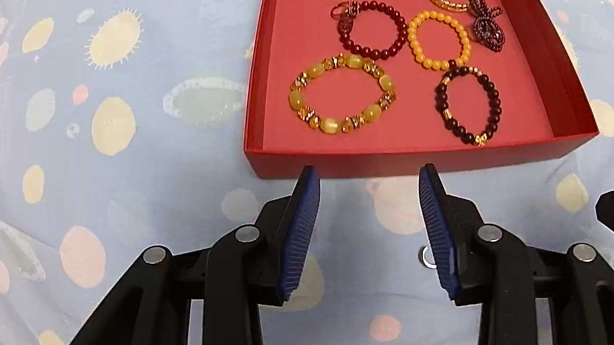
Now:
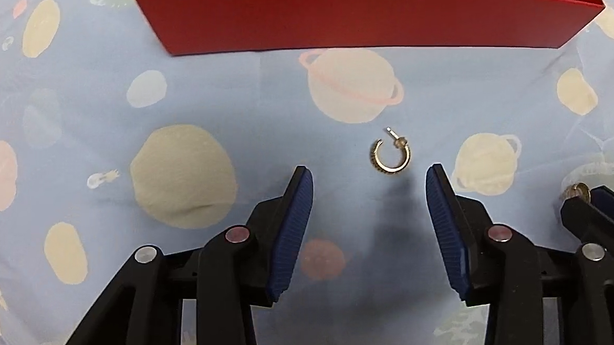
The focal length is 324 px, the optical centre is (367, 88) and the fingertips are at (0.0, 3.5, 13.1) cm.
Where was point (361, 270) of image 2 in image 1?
[410, 332]
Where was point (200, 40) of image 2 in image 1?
[290, 174]
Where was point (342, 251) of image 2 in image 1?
[398, 321]
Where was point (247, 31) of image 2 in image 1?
[326, 167]
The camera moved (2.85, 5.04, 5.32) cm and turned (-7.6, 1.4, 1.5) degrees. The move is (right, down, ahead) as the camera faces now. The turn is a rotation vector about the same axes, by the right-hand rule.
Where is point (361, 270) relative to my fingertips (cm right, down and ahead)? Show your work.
Same point in image 1: (410, 332)
Lens distortion: too large to triangulate
Depth by eye ≈ 12.2 cm
Right of the camera ≈ -0.3 cm
Down from the camera ≈ 7.7 cm
From the fingertips = (right, down, depth) − fingertips = (-0.3, 7.7, 12.2) − (0.0, 3.5, 13.1) = (-0.3, 4.2, -0.9) cm
Between the fingers? no
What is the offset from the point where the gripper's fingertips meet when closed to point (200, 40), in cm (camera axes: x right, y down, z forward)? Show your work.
Same point in image 1: (290, 174)
Lens distortion: too large to triangulate
Depth by eye ≈ 13.7 cm
Right of the camera ≈ -7.9 cm
Down from the camera ≈ -2.2 cm
From the fingertips = (right, down, depth) − fingertips = (-7.9, -2.2, 13.7) − (0.0, 3.5, 13.1) = (-7.9, -5.7, 0.6) cm
Between the fingers? no
